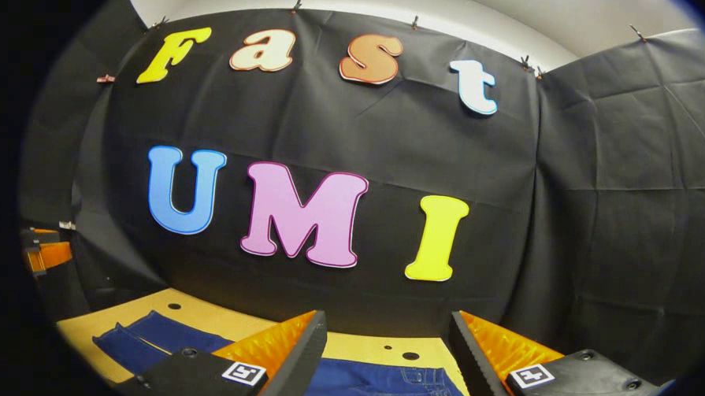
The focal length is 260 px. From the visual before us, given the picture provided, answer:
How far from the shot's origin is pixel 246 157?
691 millimetres

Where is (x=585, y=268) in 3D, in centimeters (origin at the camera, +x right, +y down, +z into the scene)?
(74.1, 26.4, 51.9)

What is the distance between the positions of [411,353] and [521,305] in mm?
453

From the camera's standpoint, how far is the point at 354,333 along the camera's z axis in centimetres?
73.8

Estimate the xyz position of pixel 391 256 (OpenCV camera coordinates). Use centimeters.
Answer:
(10.6, 18.7, 68.5)

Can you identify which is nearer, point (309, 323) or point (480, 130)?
point (309, 323)

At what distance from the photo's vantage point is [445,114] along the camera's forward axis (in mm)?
680

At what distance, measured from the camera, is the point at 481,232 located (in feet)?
2.308

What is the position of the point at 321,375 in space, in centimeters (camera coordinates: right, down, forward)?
(-9.9, 50.8, 48.9)

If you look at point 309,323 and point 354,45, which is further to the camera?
point 354,45

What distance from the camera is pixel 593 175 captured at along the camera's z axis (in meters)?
0.527

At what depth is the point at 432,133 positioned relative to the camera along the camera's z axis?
0.677m

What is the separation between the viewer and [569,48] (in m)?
0.841

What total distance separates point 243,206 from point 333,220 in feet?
0.908

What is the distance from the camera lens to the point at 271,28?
692 millimetres

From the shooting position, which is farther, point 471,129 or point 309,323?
point 471,129

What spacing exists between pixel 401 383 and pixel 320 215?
0.558 m

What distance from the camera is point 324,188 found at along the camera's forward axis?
667 millimetres

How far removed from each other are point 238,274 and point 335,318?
345 millimetres

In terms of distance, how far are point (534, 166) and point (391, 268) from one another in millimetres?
641

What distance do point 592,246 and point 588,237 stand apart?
4.1 cm
